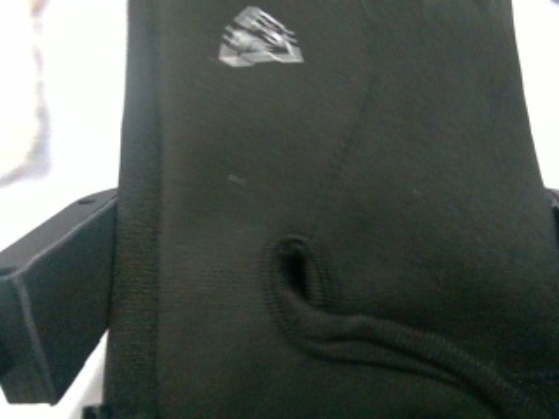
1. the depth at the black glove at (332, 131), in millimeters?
89
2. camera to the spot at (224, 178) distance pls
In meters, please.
0.088
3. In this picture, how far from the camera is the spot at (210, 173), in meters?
0.088
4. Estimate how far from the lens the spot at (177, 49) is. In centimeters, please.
9.6
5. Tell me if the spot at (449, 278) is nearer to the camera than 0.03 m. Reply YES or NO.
NO
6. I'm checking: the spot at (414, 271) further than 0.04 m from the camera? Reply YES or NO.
YES
